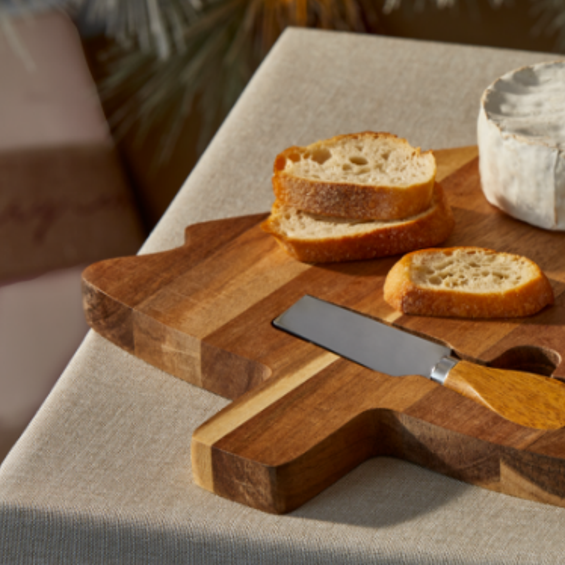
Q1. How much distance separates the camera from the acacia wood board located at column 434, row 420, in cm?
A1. It's roughly 62.1 centimetres from the lens.

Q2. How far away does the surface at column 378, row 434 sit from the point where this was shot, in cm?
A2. The camera is 63.3 centimetres from the surface at column 378, row 434.

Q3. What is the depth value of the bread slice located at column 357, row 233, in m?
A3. Estimated at 0.704 metres.

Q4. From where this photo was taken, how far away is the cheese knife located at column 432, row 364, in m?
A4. Close to 0.651 metres.

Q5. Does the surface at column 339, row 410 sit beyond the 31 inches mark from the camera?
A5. no

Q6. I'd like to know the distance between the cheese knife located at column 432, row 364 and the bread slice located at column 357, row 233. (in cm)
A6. Around 8.3 centimetres, point to point.

